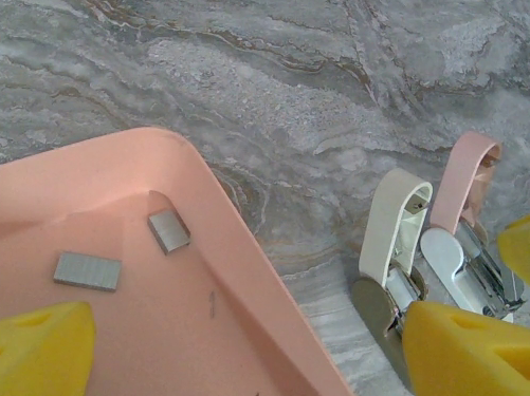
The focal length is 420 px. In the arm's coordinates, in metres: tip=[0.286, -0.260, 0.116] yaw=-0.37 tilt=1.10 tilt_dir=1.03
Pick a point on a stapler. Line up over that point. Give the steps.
Stapler: at (389, 284)
Going straight down, the gripper lands at: (176, 387)
Error right in the image: about 0.097 m
Error up in the image: about 0.047 m
Image right, in the arm's axes = (cos(yaw), sin(yaw)) = (cos(-0.37), sin(-0.37)) = (0.932, -0.362)
Image up, in the arm's axes = (-sin(yaw), cos(yaw)) = (0.362, 0.932)
Move = error right * image right + error up * image up = 0.097 * (0.932, -0.362) + 0.047 * (0.362, 0.932) = (0.107, 0.009) m
New position = tip + move = (0.286, -0.260) + (0.107, 0.009) = (0.393, -0.251) m
Length of the move = sqrt(0.107^2 + 0.009^2) = 0.107 m
Lined up to begin with (within 0.02 m)? 0.107 >= 0.02, so no
